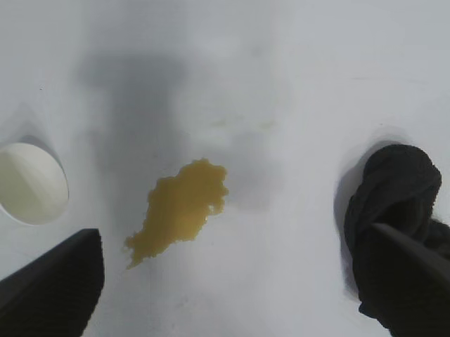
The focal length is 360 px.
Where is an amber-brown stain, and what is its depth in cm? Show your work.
Pixel: (179, 208)
Endpoints: (157, 182), (188, 240)
Apparent size = sqrt((188 - 157)^2 + (240 - 182)^2) = 66 px
Actual size: about 5.7 cm
Distance = focal length * actual size / apparent size = 360 * 5.7 / 66 = 31.1 cm
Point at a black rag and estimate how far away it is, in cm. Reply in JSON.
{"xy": [393, 194], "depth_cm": 23.2}
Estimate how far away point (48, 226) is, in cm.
34.0
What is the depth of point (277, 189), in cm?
28.5
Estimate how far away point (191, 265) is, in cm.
30.2
